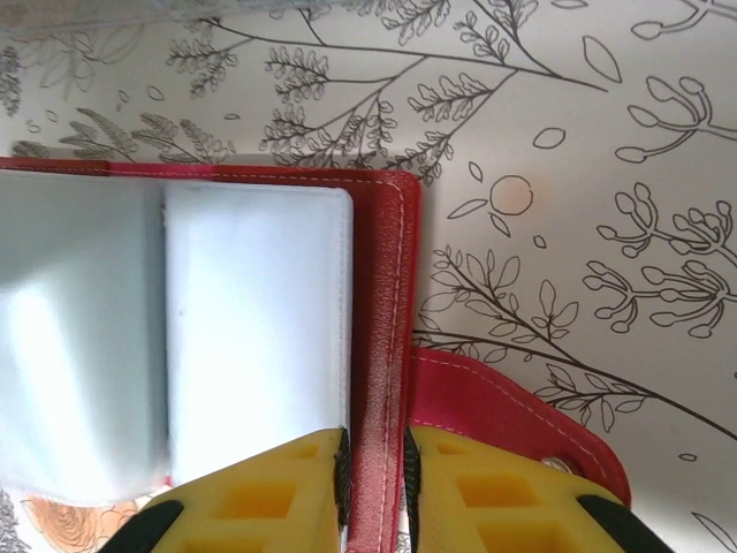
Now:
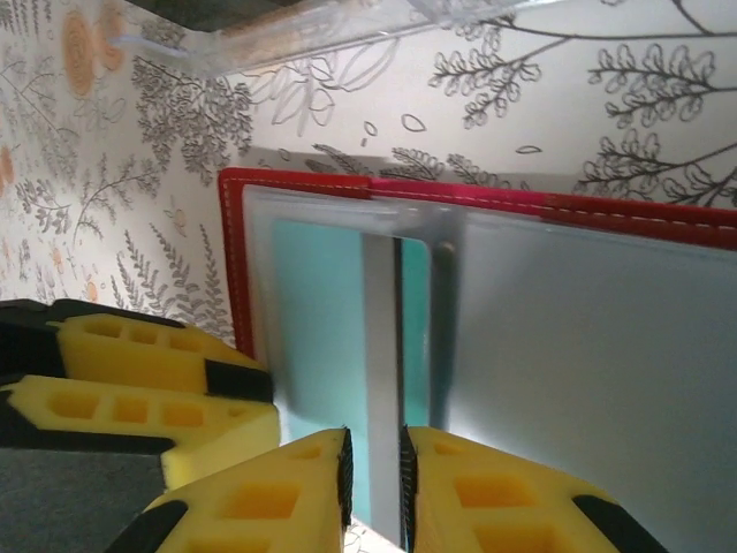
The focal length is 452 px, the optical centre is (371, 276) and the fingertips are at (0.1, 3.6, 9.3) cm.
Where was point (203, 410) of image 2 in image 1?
out of view
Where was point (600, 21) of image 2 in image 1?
[270, 28]
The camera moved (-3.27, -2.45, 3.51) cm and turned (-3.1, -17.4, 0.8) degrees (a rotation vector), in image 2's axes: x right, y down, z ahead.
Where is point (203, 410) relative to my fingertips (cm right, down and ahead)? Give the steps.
Match in image 1: out of view, so can't triangulate
Depth ≈ 11.2 cm
Right of the camera = (x - centre x) · depth / focal length = (203 - 371) · 11.2 / 452 = -4.2 cm
Down from the camera = (y - centre y) · depth / focal length = (410 - 276) · 11.2 / 452 = 3.3 cm
Offset = (right, down, depth) - fingertips = (-4.2, 3.3, 11.2) - (0.1, 3.6, 9.3) = (-4.3, -0.3, 1.9) cm
Would closing now pinch that exact spot? no
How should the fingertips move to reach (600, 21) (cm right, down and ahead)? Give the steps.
Match in image 1: (270, 28)
Lens distortion: small
Without the rotation = (270, 28) rotated by (3.1, 17.4, -0.8) degrees = (404, 2)
Disparity in x = 404 - 600 = -196 px
Pixels from centre = 404 - 371 = 33 px
Depth = (focal length · move right - pixels from centre · move ahead) / disparity = (452 · (-3.27) - 33 · 3.51) / (-196) = (-1478.04 - 115.83) / (-196) = -1593.87 / (-196) = 8.1 cm
Right of the camera = (x - centre x) · depth / focal length = (600 - 371) · 8.1 / 452 = 4.1 cm
Down from the camera = (y - centre y) · depth / focal length = (21 - 276) · 8.1 / 452 = -4.6 cm
Offset = (right, down, depth) - fingertips = (4.1, -4.6, 8.1) - (0.1, 3.6, 9.3) = (4.0, -8.2, -1.2) cm
Would closing now pinch that exact spot? no
